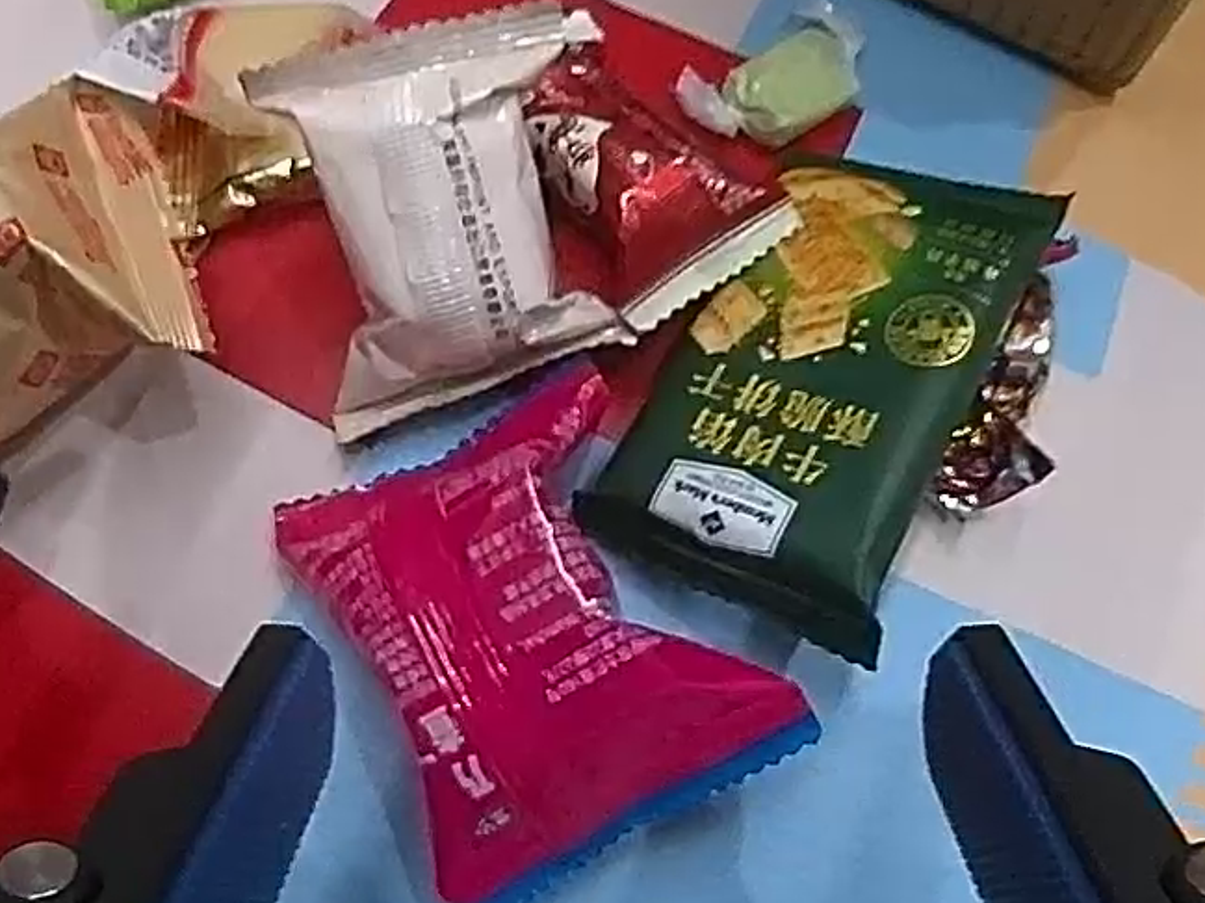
Is the pink packet near column 556, row 727's pixel column index in the image lower than the gold packet near column 19, row 266's?
no
One person says the dark green packet near column 773, row 467 is left of the pink packet near column 556, row 727 in the camera view; another says right. Which word did the mistaken person use: right or left?
left
In a mirror-image copy of this photo, is the dark green packet near column 773, row 467 to the left or right of the gold packet near column 19, row 266?
left
